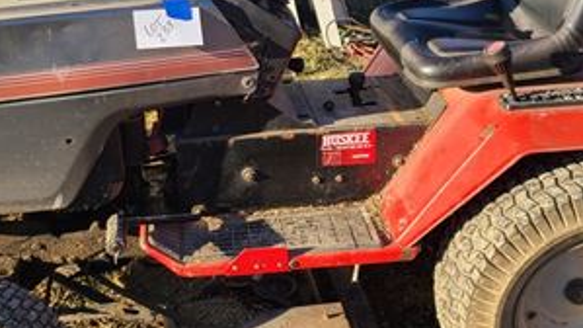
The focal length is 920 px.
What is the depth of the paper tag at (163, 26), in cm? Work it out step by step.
Endpoints: (133, 30), (202, 27)
Real size ≈ 18.9 cm
Size in the image = √((202 − 133)² + (30 − 27)²) = 69 px
Depth = focal length × real size / size in the image = 920 × 18.9 / 69 = 252.0 cm
